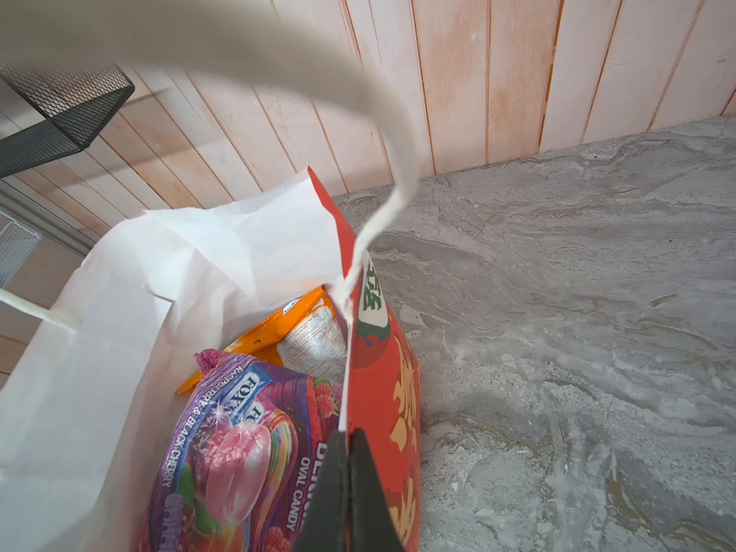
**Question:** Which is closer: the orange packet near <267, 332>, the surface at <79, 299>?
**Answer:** The surface at <79, 299>

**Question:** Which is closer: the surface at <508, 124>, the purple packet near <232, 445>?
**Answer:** The purple packet near <232, 445>

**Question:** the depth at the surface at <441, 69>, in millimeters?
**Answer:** Roughly 364 millimeters

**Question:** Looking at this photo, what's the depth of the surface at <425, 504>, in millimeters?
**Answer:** Roughly 283 millimeters

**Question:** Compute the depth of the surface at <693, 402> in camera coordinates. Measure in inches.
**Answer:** Roughly 10.7 inches

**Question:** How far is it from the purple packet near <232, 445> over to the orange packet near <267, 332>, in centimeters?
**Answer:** Roughly 8.4 centimeters

